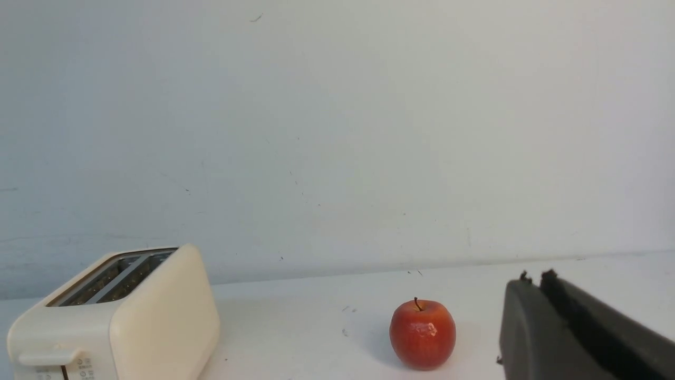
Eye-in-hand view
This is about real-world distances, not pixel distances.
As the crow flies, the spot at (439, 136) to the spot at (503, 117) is 10.3 centimeters.
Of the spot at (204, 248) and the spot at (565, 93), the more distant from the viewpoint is the spot at (204, 248).
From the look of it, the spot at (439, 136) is 77.1 centimeters from the camera.
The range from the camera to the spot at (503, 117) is 75.0 centimeters.
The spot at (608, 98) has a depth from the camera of 72.5 centimeters.
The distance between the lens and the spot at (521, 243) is 81.1 centimeters.
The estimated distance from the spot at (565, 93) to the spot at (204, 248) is 66.9 centimeters.
